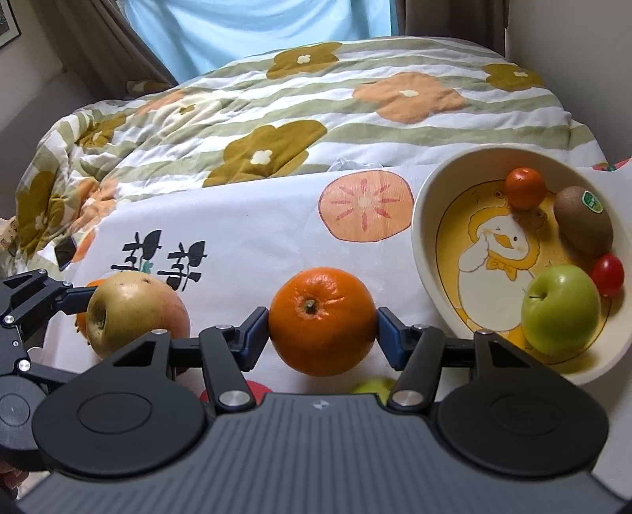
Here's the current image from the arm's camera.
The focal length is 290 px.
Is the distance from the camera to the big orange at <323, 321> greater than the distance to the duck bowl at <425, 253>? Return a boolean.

false

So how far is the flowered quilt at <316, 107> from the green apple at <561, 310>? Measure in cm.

The direct distance between the flowered quilt at <316, 107> and the green apple at <561, 310> works out to 71.7 cm.

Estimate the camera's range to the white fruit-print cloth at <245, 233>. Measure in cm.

The depth at the white fruit-print cloth at <245, 233> is 25.8 cm.

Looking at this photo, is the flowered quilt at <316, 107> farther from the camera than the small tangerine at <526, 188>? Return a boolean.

true

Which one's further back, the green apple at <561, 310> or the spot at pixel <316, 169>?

Between the green apple at <561, 310> and the spot at pixel <316, 169>, the greater distance from the camera belongs to the spot at pixel <316, 169>.

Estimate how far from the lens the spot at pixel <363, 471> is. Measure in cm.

In this image, the depth of the spot at pixel <363, 471> is roughly 3.8 cm.

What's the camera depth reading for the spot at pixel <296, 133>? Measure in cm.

The camera sees the spot at pixel <296, 133> at a depth of 65.2 cm.

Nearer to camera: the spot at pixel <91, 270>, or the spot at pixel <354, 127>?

Out of the spot at pixel <91, 270> and the spot at pixel <354, 127>, closest to the camera is the spot at pixel <91, 270>.

